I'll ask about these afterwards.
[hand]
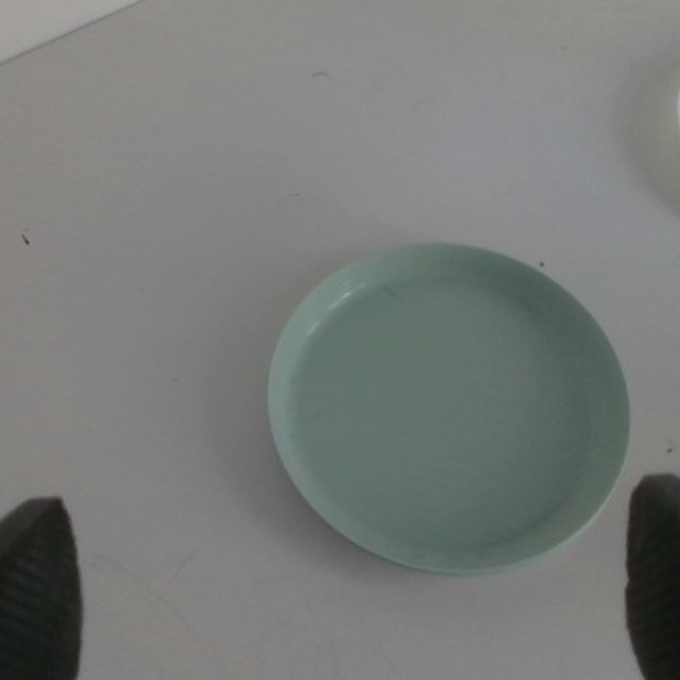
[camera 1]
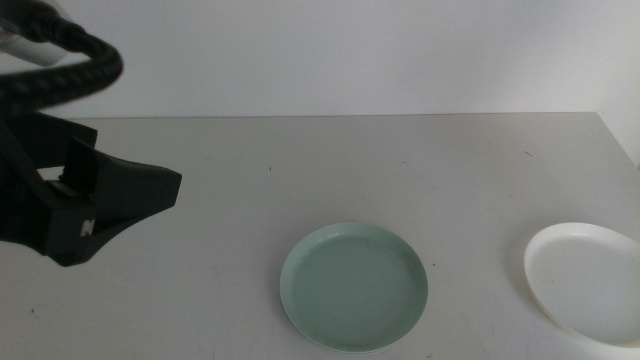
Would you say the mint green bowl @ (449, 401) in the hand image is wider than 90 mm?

yes

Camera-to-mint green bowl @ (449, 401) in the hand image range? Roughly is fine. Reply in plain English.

508 mm or so.

